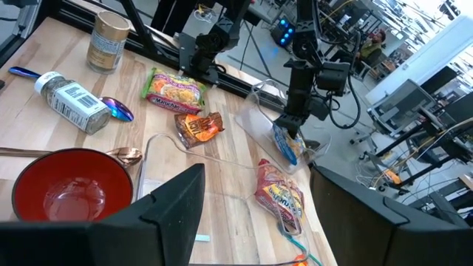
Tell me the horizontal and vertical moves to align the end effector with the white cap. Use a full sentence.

Move the gripper 30.4 cm to the left and 1.2 cm up.

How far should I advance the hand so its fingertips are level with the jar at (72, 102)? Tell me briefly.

Around 26.6 cm forward.

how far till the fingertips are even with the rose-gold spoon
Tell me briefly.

25.0 cm.

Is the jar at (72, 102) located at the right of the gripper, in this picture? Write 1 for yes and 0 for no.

0

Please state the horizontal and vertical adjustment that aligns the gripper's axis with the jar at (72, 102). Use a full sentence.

Move the gripper 26.5 cm to the left and 2.8 cm down.

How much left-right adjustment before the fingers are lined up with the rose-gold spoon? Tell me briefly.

18.4 cm to the left, more or less.

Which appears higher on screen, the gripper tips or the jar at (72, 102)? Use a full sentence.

The jar at (72, 102) is higher in the camera image.

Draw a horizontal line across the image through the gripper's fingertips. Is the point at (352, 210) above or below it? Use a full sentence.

The point at (352, 210) appears below the gripper's fingertips in the image.

